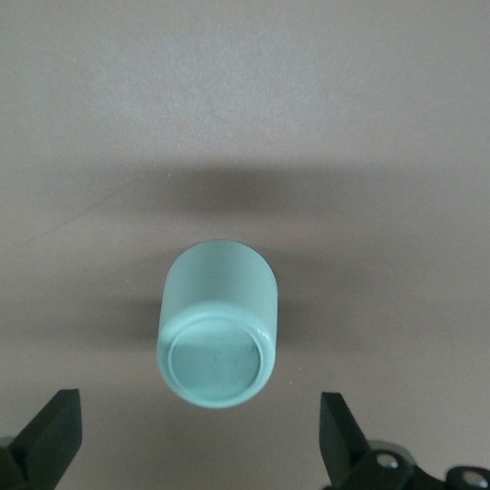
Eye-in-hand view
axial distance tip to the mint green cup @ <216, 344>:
1.2 inches
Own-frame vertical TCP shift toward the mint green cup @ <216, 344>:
Up
